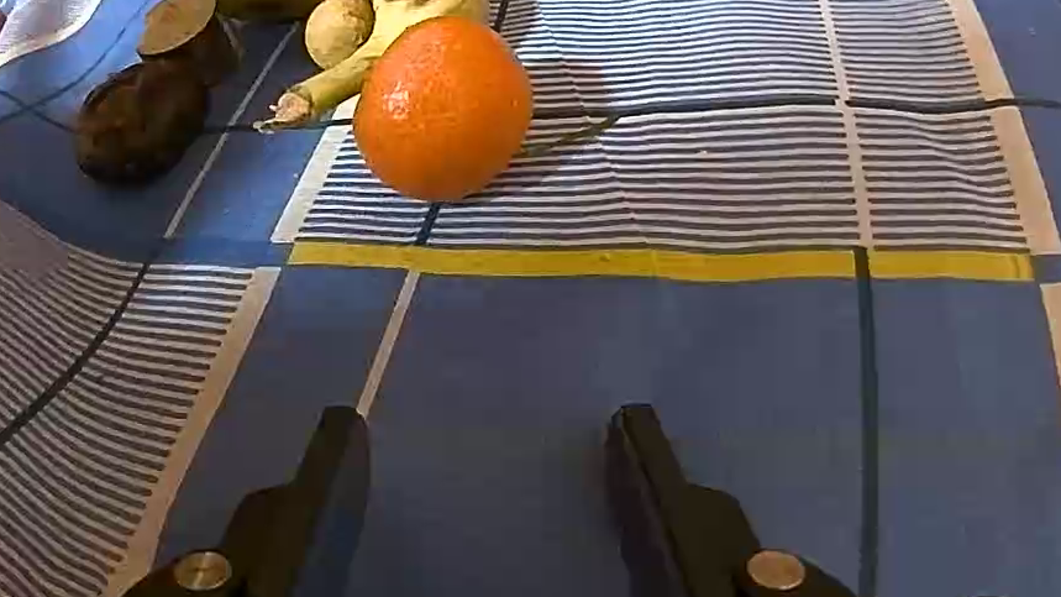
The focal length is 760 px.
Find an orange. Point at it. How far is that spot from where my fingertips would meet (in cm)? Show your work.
Where the fingertips would meet: at (492, 430), depth ≈ 12.9 cm
Orange: at (444, 110), depth ≈ 15.3 cm
Ahead = object depth - fingertip depth = 15.3 - 12.9 = 2.4 cm
Right of the fingertips ≈ -1.0 cm
Down from the fingertips ≈ -5.9 cm
Total distance = √(ahead² + right² + down²) = √(2.4² + (-1.0)² + (-5.9)²) = 6.4 cm
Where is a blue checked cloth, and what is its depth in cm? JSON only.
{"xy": [1013, 171], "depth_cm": 13.6}
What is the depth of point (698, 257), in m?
0.15
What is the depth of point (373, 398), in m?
0.14
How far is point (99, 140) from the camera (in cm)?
20.5
